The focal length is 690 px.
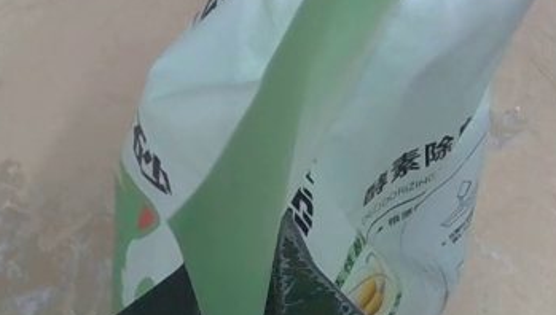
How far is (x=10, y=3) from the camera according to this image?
1.532 feet

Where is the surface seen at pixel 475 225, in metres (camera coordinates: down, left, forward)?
(0.041, -0.119, 0.413)

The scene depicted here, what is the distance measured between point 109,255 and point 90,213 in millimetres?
29

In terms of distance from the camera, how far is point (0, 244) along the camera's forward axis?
1.316 feet

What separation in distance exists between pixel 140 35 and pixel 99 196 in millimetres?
116

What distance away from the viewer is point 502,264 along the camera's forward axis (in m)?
0.40

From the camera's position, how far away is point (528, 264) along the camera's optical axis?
0.41m

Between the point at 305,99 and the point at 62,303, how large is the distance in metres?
0.32

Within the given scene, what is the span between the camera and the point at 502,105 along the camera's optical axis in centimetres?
44.6

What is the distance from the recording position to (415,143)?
20.7cm

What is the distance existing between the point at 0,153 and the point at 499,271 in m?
0.31

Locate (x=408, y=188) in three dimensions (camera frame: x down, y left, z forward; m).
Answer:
(0.010, -0.041, 0.215)

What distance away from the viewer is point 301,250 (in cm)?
11.8

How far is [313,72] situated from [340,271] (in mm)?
91

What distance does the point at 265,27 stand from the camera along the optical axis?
190 mm

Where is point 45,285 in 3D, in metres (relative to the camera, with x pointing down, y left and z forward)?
(0.072, 0.130, 0.392)

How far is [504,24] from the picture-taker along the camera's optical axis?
197 mm

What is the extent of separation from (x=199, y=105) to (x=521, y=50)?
0.34 meters
